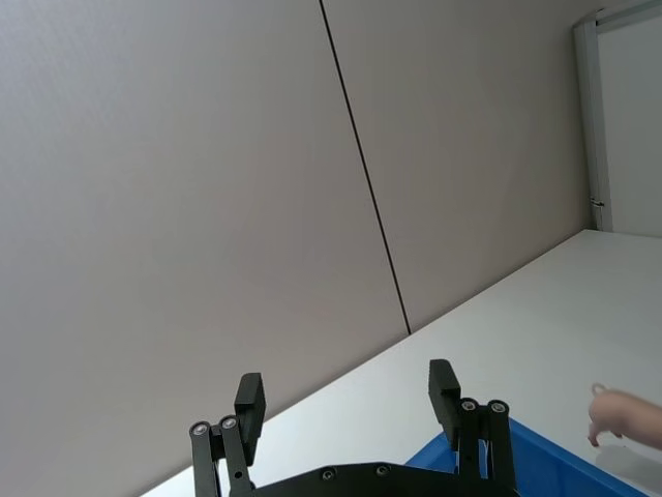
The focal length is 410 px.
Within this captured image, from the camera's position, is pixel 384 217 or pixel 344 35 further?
pixel 384 217

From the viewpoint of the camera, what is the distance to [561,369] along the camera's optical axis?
1.506 feet

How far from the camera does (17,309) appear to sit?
1.268 feet

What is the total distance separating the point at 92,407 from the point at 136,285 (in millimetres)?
137

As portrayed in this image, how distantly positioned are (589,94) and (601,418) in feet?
1.84

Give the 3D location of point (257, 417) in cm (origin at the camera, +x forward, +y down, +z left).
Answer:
(16.6, 7.2, 3.1)

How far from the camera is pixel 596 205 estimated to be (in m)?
0.73

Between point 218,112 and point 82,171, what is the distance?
15.0 cm

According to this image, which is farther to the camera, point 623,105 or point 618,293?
point 623,105

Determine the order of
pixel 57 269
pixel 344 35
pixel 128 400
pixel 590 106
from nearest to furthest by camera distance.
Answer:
pixel 57 269
pixel 128 400
pixel 344 35
pixel 590 106

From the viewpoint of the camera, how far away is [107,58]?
0.39 meters

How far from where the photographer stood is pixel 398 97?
54.9cm

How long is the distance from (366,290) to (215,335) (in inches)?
8.36

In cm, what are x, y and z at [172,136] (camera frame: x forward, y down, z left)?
(43.0, -11.2, 17.0)

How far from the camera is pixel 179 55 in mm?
422

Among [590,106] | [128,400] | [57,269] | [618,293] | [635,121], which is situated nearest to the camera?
[57,269]

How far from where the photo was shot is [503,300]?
628 millimetres

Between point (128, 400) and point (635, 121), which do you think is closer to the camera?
point (128, 400)

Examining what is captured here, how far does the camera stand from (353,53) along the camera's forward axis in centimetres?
51.0

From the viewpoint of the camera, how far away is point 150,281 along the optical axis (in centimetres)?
44.0

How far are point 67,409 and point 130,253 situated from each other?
17.4cm

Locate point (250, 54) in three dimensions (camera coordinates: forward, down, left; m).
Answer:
(0.455, -0.211, 0.092)

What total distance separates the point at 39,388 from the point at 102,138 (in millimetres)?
258
